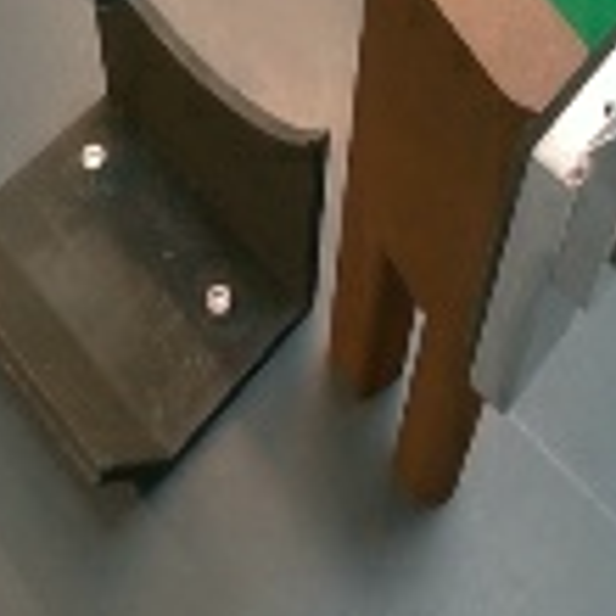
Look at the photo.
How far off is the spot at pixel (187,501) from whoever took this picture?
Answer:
about 0.306 meters
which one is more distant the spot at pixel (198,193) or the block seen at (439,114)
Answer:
the spot at pixel (198,193)
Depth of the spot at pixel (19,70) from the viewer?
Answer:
about 0.390 meters
